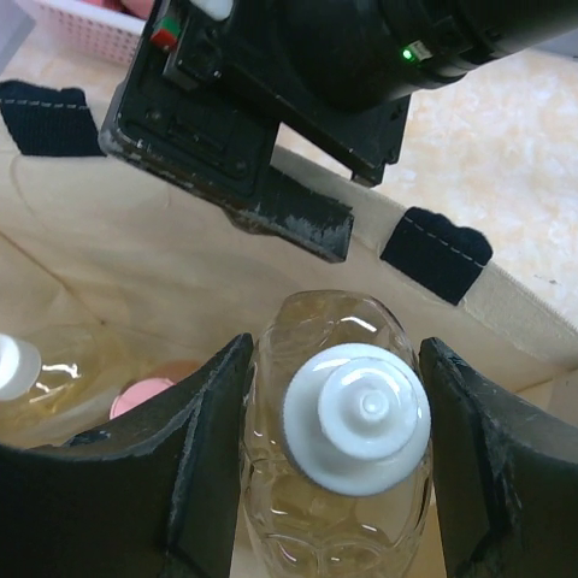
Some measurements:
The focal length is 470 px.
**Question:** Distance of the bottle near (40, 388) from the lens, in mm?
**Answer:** ~242 millimetres

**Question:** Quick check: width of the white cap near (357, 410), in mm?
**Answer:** ~32 millimetres

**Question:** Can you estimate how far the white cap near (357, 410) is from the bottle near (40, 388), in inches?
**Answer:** ~9 inches

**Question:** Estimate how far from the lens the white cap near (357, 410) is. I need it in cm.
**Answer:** ~10 centimetres

